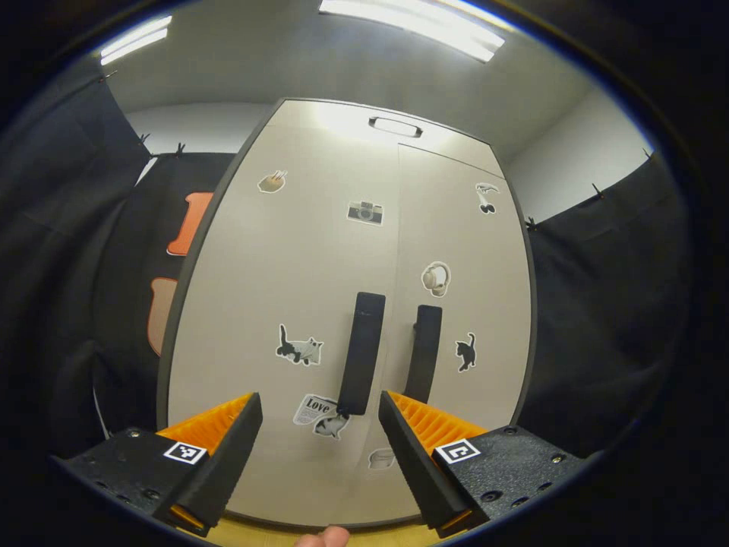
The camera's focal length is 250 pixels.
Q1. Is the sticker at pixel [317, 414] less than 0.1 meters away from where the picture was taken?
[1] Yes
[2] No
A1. 2

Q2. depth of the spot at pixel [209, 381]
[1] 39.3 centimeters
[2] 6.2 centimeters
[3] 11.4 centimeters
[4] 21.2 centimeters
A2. 4

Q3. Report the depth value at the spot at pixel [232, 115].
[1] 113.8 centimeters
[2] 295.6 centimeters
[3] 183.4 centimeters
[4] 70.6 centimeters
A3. 1

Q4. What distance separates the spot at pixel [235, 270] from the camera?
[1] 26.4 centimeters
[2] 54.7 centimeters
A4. 1

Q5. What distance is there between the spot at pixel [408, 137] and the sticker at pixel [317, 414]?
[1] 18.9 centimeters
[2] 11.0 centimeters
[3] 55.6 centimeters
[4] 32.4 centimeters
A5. 3

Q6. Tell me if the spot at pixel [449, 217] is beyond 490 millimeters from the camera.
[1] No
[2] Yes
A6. 1

